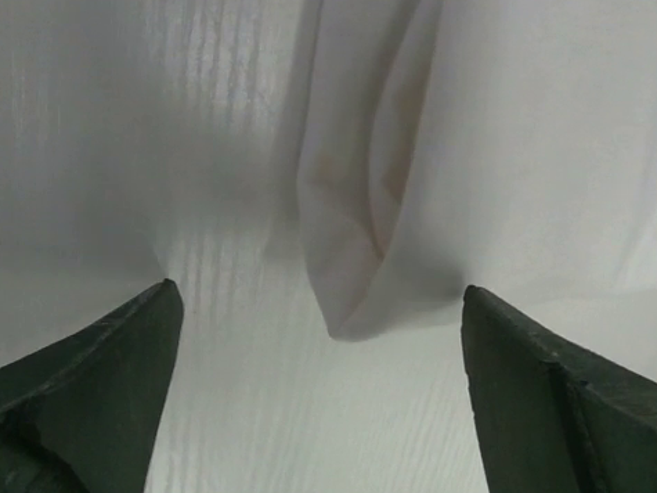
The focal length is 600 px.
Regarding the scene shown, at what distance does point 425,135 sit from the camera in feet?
0.57

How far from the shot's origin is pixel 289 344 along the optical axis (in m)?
0.18

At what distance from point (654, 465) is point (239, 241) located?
11.6 cm

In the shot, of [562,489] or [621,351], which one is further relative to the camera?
[621,351]

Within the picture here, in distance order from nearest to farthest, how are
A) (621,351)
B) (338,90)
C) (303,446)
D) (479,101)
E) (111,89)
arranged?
1. (111,89)
2. (338,90)
3. (479,101)
4. (303,446)
5. (621,351)

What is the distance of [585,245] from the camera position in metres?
0.23

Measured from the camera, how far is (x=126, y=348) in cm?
10.9

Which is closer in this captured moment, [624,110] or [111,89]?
[111,89]

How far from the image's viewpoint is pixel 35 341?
0.14 metres

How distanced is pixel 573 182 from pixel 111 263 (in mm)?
160

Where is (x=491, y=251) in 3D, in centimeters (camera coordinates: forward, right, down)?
(20.7, 5.6, 0.2)

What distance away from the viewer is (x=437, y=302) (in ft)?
0.66

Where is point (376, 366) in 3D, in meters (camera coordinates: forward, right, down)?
(0.203, 0.016, 0.040)

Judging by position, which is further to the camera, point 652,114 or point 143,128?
point 652,114

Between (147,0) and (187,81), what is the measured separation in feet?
0.06

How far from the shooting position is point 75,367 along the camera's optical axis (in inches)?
3.59

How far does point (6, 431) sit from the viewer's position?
0.07 meters

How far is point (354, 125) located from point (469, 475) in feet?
0.55

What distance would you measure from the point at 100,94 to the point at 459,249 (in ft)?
0.39

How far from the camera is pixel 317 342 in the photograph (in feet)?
0.61

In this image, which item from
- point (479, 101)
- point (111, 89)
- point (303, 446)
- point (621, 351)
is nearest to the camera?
point (111, 89)

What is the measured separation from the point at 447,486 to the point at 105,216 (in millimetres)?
185

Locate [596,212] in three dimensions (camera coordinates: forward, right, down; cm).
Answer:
(22.8, 10.3, -1.3)
